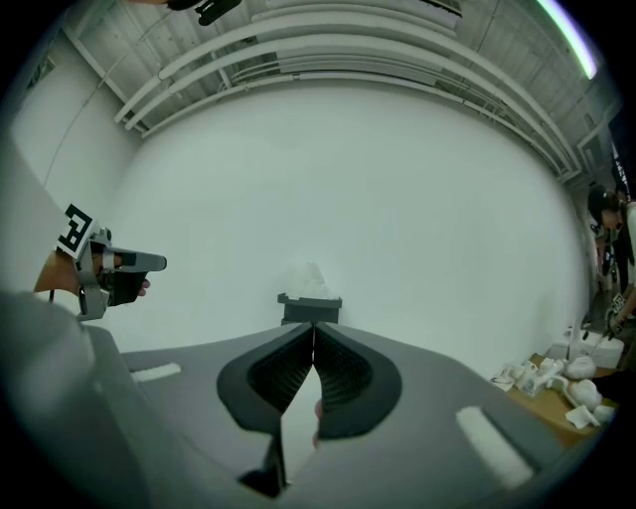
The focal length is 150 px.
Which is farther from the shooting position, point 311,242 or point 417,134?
point 417,134

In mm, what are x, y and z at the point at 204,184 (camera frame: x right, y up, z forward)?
(-594, 352, 642)

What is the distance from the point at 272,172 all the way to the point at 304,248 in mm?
377

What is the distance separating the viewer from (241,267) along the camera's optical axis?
1.711ft

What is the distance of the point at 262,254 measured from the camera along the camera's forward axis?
0.525 meters

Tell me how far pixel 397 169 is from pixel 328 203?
0.359 metres

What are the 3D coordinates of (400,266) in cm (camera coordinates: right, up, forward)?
(29.9, -5.6, 49.5)

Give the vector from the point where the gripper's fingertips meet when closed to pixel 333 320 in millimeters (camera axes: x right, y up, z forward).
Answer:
(62, -183, 377)

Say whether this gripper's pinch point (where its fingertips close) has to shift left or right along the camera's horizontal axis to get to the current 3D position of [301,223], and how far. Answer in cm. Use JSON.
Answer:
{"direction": "left", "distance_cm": 5.0}

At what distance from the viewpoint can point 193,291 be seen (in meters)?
0.520

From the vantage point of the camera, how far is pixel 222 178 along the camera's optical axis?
0.633 meters

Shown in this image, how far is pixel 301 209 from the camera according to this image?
0.549 meters

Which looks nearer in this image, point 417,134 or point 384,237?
point 384,237

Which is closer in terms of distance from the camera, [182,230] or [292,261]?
[292,261]

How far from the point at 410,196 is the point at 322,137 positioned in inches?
19.67

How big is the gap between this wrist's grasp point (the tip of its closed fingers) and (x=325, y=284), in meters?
0.402

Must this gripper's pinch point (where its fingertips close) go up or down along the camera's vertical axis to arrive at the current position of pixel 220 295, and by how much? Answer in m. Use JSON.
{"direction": "down", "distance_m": 0.118}

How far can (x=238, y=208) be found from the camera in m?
0.575

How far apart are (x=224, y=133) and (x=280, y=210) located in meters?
0.799

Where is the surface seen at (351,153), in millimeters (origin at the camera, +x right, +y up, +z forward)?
(153, 441, 599)

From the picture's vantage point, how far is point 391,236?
51.2cm

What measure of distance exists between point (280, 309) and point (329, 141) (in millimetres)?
762

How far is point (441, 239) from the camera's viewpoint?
0.488 m

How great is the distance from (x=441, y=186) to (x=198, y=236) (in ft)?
3.686

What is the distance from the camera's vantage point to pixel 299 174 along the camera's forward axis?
588mm
